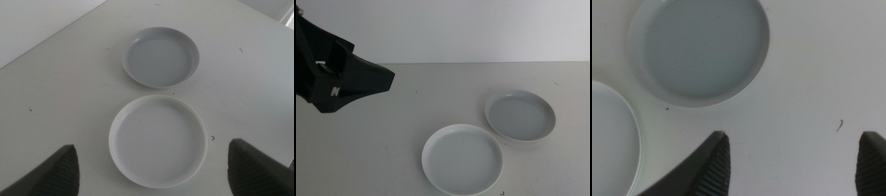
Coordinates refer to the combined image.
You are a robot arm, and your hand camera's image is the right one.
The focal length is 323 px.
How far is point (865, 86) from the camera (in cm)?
39.4
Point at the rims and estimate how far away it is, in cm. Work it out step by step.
Position in the image: (698, 41)
Edge pixels: (636, 72), (763, 8)
Size in pixels = √((763 − 636)² + (72 − 8)²) = 142 px
Actual size ≈ 18.2 cm
Depth = focal length × actual size ÷ size in pixels = 323 × 18.2 ÷ 142 = 41.4 cm
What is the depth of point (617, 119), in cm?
40.2
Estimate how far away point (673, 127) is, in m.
0.405
